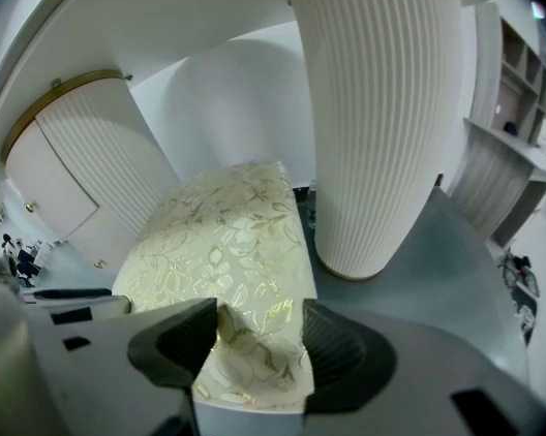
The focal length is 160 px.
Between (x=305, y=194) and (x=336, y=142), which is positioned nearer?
(x=336, y=142)

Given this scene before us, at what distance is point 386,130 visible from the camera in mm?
170

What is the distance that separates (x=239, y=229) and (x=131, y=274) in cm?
13.0

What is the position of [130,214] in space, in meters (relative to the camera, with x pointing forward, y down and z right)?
(0.266, -0.009, -0.312)

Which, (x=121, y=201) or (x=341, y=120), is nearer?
(x=341, y=120)

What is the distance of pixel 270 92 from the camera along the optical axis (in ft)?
1.476

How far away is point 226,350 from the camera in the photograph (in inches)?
3.21

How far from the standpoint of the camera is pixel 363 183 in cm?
24.7

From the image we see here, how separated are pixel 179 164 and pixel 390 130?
76.1 cm

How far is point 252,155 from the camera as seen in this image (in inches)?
24.37

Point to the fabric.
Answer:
(229, 243)

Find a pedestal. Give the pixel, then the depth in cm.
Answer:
[383,119], 16.2 cm

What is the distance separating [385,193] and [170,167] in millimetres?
538

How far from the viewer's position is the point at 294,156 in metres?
0.622

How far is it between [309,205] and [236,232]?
0.515 meters

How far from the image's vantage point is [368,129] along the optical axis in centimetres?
18.4

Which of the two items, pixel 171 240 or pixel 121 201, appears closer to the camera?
pixel 171 240

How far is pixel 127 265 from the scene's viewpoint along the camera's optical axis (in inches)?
5.10

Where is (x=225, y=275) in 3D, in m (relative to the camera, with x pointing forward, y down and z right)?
(0.110, 0.044, -0.035)
